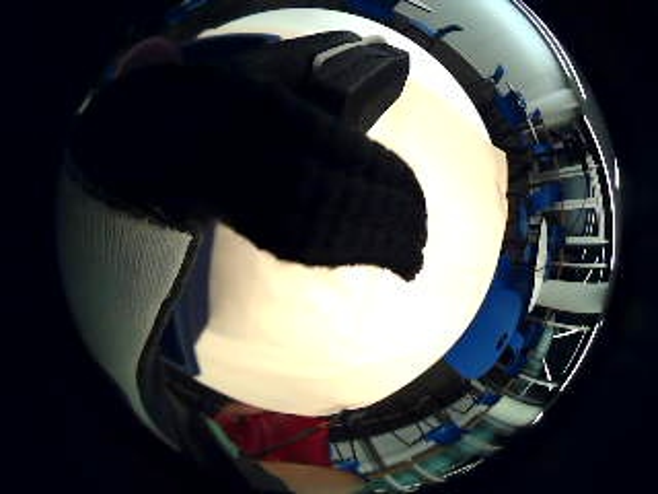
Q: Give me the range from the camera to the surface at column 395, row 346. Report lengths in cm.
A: approximately 25.7 centimetres
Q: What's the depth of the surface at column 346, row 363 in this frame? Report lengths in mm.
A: approximately 237 millimetres
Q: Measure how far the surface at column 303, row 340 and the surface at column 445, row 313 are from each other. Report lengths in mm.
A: approximately 314 millimetres
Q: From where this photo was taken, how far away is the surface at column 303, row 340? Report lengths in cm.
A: approximately 21.4 centimetres
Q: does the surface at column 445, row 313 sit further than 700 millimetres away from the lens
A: no
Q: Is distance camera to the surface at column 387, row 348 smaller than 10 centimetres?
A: no
